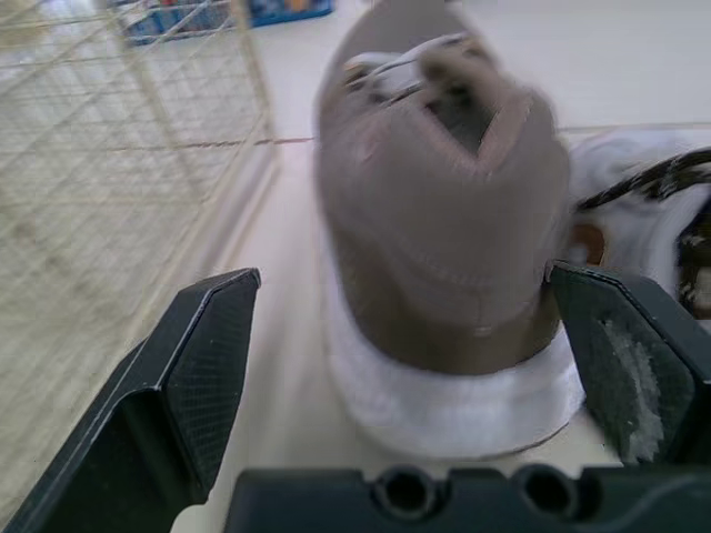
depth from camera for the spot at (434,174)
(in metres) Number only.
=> 0.077
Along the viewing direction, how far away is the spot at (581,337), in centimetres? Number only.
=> 8.6
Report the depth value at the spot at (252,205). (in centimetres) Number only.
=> 23.8
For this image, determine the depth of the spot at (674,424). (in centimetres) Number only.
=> 6.3
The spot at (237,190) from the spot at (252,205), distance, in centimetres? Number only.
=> 1.8
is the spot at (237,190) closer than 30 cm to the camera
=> yes
